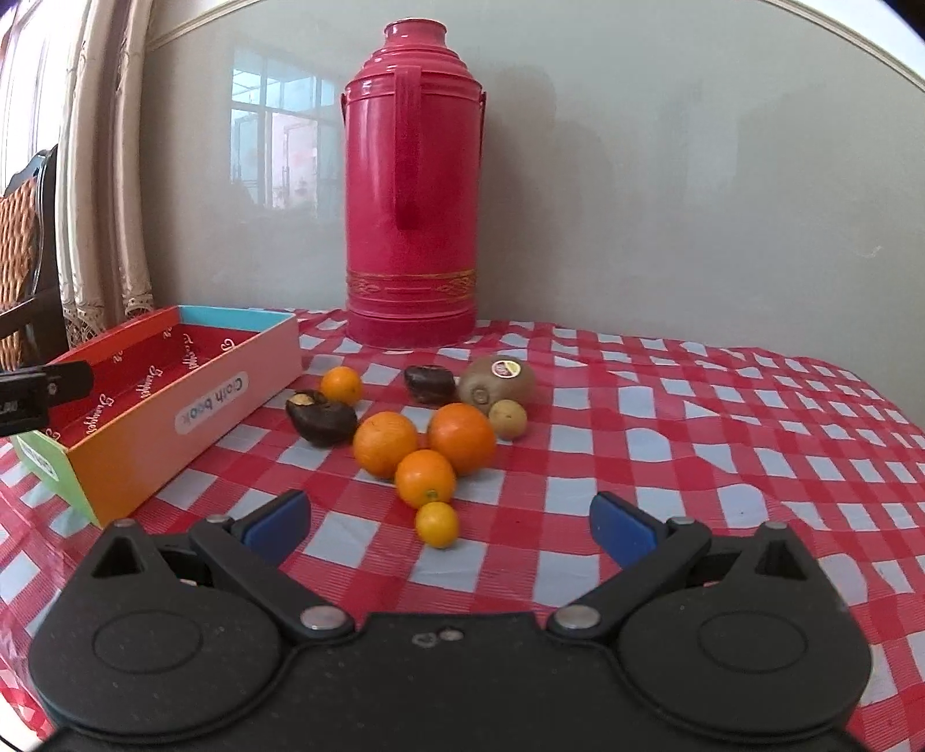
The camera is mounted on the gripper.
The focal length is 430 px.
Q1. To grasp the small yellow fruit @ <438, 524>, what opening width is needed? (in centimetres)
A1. About 2.1 centimetres

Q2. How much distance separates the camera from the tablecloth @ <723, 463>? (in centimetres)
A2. About 25.8 centimetres

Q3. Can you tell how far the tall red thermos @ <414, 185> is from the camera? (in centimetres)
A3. About 35.3 centimetres

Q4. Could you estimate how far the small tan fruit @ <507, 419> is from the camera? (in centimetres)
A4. About 27.8 centimetres

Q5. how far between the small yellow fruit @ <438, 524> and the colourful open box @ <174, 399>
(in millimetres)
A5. About 177 millimetres

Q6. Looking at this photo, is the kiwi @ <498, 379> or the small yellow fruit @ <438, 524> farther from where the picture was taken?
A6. The kiwi

